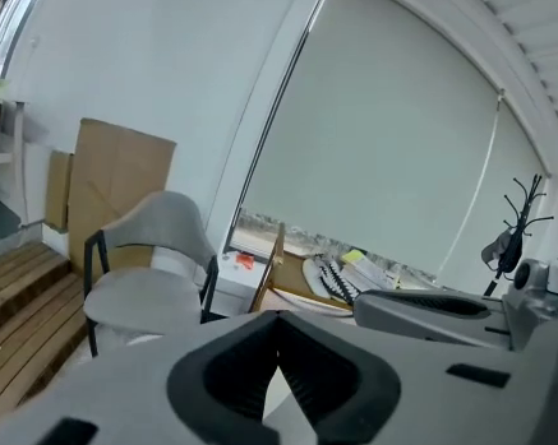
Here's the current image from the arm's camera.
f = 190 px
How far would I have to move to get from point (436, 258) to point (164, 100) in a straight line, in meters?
approximately 2.206 meters
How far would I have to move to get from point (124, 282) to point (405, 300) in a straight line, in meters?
approximately 0.919 meters
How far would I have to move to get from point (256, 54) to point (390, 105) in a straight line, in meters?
approximately 0.855 meters
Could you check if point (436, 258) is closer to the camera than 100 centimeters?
no
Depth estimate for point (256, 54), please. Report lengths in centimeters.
approximately 73.0 centimeters
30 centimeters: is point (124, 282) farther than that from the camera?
yes
